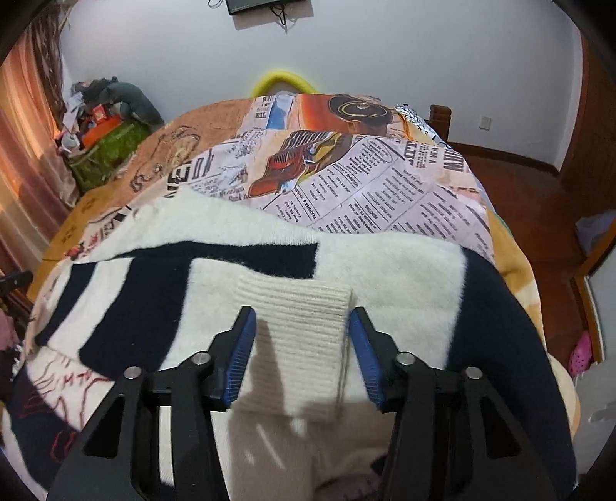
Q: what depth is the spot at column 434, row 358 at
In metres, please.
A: 0.10 metres
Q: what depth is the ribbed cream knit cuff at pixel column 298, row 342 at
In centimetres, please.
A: 12 centimetres
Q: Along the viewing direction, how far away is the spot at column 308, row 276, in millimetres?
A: 135 millimetres
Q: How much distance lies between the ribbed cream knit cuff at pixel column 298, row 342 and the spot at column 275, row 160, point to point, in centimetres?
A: 21 centimetres
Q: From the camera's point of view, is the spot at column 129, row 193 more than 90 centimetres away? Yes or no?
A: no
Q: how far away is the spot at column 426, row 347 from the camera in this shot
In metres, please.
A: 0.10 metres
